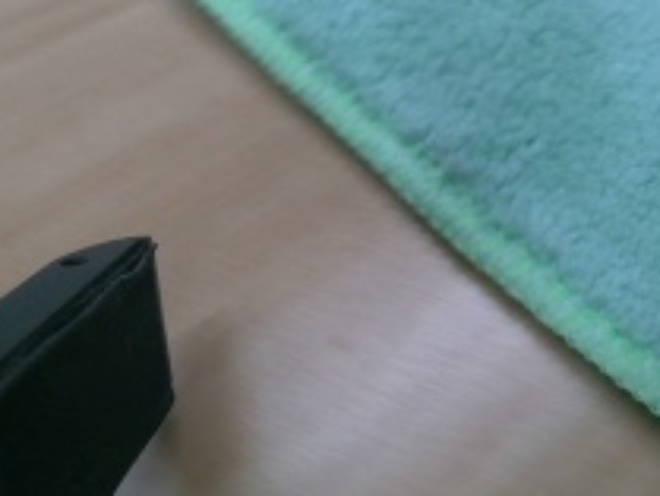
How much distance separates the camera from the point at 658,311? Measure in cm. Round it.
9 centimeters

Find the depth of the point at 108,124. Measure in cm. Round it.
13 centimeters

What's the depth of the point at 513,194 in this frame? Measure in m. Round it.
0.11 meters

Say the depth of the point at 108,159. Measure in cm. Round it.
13 centimeters

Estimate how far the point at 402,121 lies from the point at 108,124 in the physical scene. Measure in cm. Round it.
5 centimeters

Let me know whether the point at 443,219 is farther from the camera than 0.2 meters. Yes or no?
no

